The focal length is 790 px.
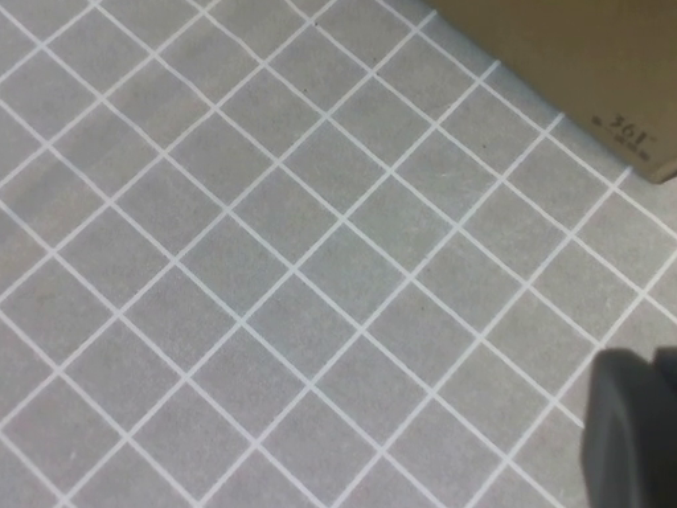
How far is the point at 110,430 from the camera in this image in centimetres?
38.5

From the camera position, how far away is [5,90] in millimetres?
439

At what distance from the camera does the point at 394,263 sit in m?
0.420

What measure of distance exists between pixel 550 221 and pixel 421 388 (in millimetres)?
118

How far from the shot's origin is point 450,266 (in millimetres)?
422

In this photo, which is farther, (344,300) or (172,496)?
(344,300)

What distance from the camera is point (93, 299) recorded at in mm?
405

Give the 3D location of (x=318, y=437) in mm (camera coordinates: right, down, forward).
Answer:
(-10, 90, 390)

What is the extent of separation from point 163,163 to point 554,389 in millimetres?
237

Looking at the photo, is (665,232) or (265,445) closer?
(265,445)

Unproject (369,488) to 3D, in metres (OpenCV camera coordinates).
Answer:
(0.015, 0.113, 0.383)

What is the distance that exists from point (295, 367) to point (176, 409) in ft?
0.202

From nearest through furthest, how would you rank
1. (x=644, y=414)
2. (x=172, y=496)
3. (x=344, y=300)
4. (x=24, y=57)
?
(x=644, y=414)
(x=172, y=496)
(x=344, y=300)
(x=24, y=57)

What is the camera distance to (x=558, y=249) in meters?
0.428

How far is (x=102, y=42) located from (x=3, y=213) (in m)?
0.112

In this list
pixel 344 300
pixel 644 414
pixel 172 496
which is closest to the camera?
pixel 644 414

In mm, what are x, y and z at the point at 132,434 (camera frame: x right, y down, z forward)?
(-99, 87, 385)

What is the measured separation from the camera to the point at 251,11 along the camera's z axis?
465 millimetres

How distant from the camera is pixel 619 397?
3.70 inches

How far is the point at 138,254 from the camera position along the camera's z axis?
0.414m

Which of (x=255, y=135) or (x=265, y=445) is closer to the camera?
(x=265, y=445)

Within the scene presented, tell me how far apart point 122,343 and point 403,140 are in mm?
186

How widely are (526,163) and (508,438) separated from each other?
0.152 metres
